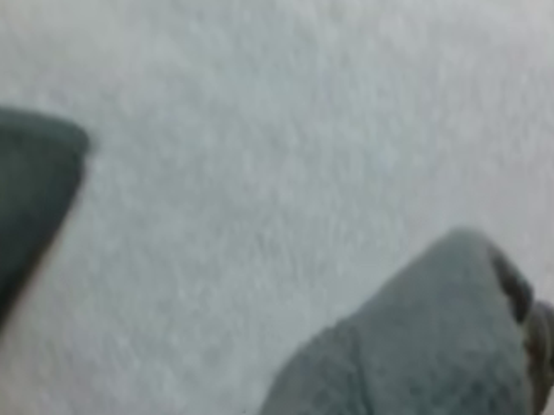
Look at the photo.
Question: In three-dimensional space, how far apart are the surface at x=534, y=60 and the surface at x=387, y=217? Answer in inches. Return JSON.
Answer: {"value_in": 4.3}

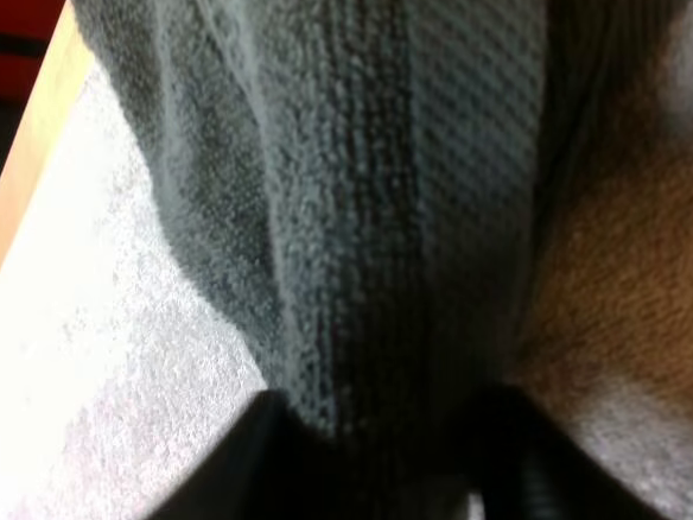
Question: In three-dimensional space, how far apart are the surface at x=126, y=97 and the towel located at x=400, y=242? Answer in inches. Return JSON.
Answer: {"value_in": 4.7}

